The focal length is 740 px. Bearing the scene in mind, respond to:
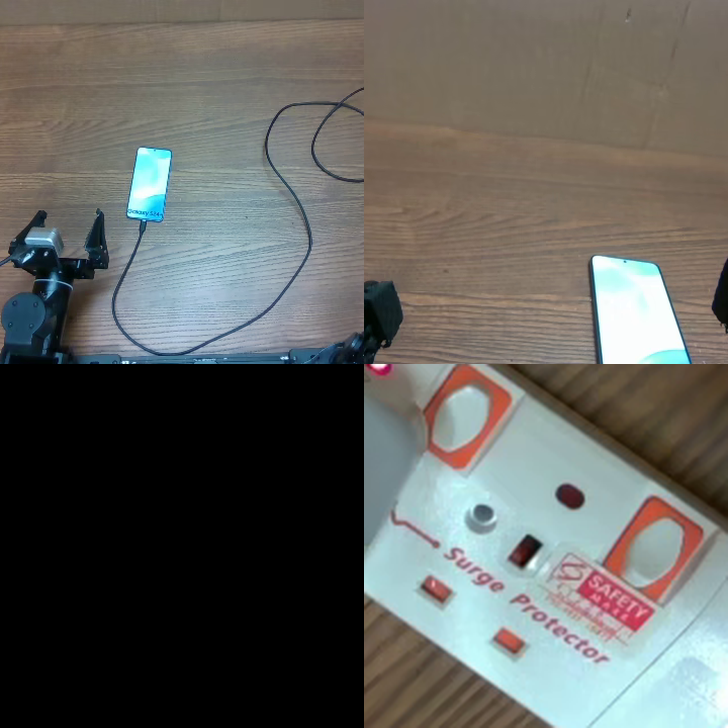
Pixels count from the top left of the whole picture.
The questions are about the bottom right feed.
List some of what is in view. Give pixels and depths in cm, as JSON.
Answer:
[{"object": "socket", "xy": [608, 563], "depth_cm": 18.1}]

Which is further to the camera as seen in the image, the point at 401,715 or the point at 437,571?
the point at 401,715

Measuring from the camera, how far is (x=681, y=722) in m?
0.19

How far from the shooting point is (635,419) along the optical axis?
19.6 centimetres

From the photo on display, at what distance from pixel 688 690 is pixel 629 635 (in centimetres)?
1.9

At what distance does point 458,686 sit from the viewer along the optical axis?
22.5cm

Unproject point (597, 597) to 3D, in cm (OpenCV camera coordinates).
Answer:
(1.1, 1.2, 18.4)

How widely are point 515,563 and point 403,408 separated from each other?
4.7 cm

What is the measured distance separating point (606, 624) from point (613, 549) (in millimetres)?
19

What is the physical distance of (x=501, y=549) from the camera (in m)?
0.18

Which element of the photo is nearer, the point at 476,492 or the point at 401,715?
the point at 476,492

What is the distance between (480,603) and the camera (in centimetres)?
18.6

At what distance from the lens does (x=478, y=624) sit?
0.617 ft

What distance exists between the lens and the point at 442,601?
18.6cm

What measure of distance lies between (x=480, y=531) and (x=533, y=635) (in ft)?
0.10

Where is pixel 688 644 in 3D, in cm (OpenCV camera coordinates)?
(3.1, 2.3, 18.7)

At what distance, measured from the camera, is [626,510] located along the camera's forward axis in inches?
7.05
